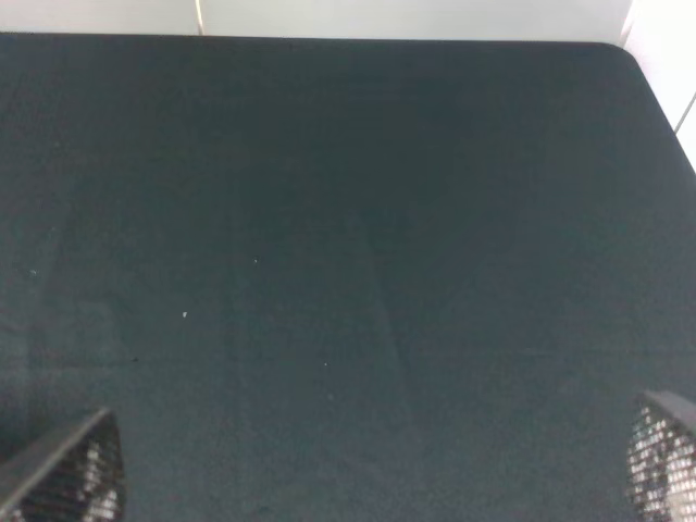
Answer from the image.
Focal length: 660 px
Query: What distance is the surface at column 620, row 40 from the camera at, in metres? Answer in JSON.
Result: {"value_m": 0.655}
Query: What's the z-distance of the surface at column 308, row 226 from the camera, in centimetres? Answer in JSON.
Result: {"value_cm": 49.0}
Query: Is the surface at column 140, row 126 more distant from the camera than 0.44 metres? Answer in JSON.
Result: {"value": true}
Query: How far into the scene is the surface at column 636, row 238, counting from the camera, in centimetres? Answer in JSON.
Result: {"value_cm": 49.8}
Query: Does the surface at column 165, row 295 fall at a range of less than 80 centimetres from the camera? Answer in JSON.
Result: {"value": true}
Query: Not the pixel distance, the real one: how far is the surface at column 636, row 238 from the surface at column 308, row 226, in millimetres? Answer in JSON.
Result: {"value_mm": 245}
